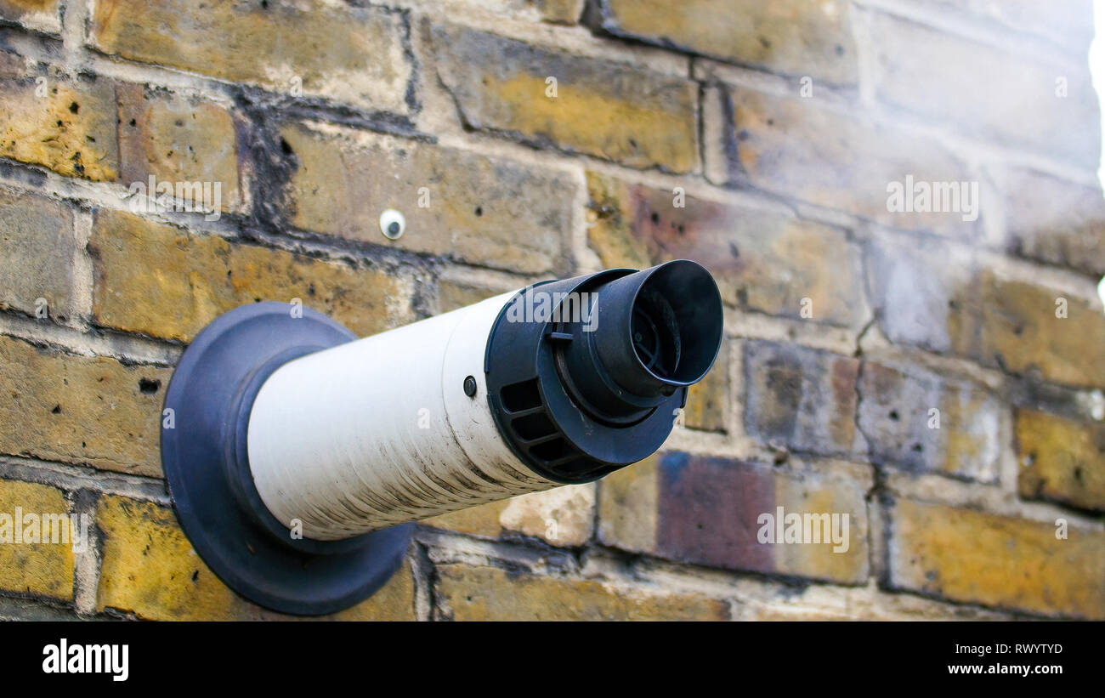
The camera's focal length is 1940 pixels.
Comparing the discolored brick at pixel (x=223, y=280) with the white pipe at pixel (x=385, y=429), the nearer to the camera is the white pipe.
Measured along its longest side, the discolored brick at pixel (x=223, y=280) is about 0.7 ft.
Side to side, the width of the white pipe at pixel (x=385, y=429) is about 0.3 ft.
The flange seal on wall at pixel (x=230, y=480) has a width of 0.6 ft.
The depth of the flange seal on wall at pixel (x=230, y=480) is 4.0 ft.
